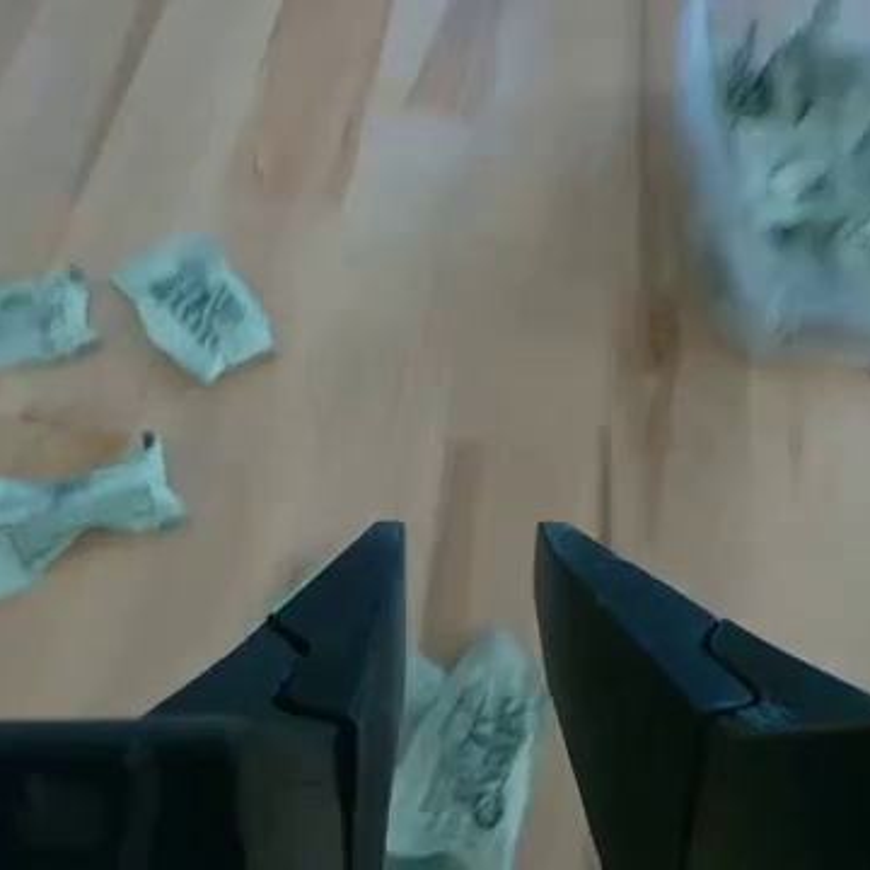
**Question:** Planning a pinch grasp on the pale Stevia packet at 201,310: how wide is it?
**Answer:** About 3.2 cm.

